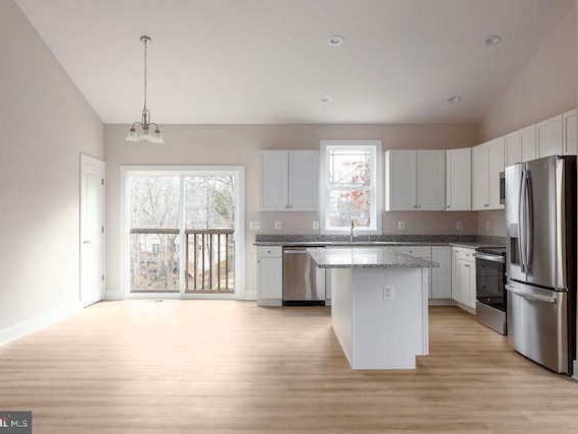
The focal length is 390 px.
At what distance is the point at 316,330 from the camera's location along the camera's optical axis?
433cm

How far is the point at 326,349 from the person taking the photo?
3.71m

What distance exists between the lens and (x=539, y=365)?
333cm

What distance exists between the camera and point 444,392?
2.78 metres

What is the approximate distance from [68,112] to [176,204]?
6.47 ft

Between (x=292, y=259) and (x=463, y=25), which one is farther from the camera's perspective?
(x=292, y=259)

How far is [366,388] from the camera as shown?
284 cm

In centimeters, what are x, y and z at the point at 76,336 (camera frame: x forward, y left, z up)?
(413, 225, -127)

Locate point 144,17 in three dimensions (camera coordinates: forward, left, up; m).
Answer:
(4.04, 1.49, 2.06)

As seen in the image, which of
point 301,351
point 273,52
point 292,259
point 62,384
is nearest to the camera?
point 62,384

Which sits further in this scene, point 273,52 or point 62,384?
point 273,52

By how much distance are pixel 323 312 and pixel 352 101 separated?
2941mm

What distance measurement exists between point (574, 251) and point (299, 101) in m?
3.72

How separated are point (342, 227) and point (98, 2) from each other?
422 centimetres

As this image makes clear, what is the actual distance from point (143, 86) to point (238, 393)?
4210 mm

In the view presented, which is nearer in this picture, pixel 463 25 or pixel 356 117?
pixel 463 25

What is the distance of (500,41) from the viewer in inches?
172

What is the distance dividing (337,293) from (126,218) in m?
3.77

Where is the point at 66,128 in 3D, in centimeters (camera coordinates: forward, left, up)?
(502, 287, 114)

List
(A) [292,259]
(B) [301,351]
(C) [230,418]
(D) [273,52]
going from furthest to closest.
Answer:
(A) [292,259], (D) [273,52], (B) [301,351], (C) [230,418]

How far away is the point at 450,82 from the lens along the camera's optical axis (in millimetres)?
5092

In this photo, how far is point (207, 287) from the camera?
6.27 m

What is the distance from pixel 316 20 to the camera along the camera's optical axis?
4.08m
